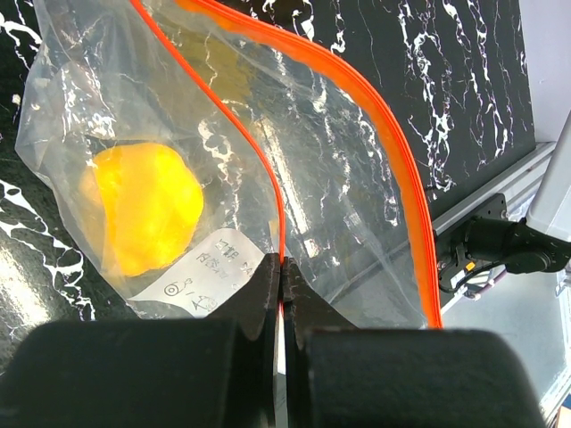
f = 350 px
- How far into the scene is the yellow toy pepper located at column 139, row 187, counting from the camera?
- 10.2 in
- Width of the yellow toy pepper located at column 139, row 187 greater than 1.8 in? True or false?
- true
